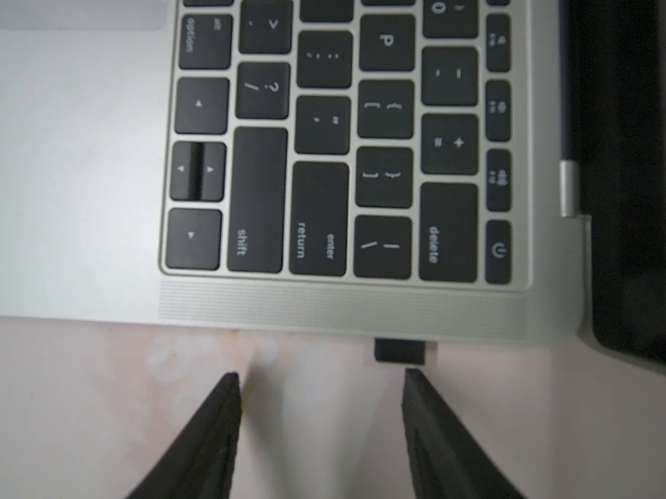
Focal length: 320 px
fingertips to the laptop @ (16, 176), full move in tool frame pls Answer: 0.10 metres to the left / 0.05 metres up / 0.03 metres forward.
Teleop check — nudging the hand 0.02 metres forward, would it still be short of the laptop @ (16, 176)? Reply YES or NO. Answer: YES.
